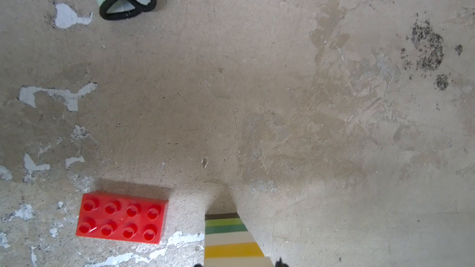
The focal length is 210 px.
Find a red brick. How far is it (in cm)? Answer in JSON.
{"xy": [122, 217], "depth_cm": 16.8}
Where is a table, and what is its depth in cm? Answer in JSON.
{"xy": [364, 139], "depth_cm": 23.1}
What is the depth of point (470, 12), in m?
0.262
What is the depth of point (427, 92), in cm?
24.7
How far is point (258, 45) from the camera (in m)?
0.212
